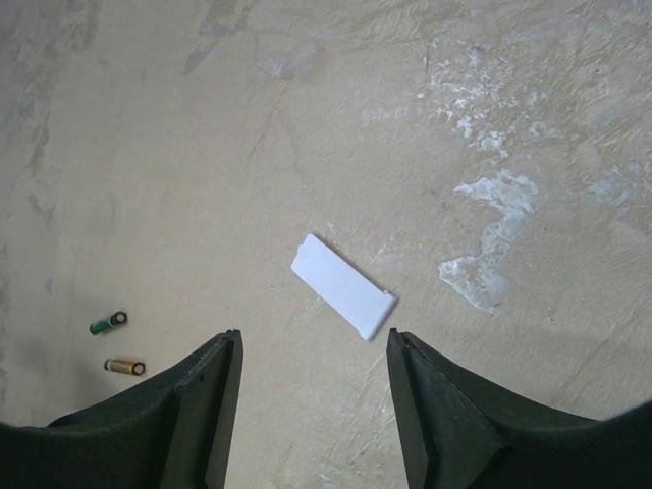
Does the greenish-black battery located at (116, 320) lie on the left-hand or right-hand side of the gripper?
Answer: Left.
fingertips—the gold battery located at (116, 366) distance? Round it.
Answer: 26 cm.
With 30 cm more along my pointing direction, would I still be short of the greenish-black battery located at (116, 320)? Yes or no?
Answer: No.
